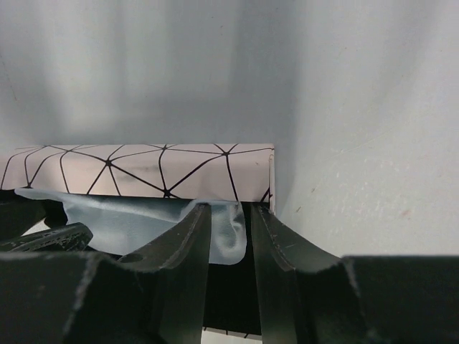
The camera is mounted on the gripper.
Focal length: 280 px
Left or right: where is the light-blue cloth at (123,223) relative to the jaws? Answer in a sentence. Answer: The light-blue cloth at (123,223) is positioned to the gripper's left.
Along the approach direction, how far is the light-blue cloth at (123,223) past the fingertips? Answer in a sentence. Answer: The along-axis distance from the fingertips to the light-blue cloth at (123,223) works out to 0.6 cm.
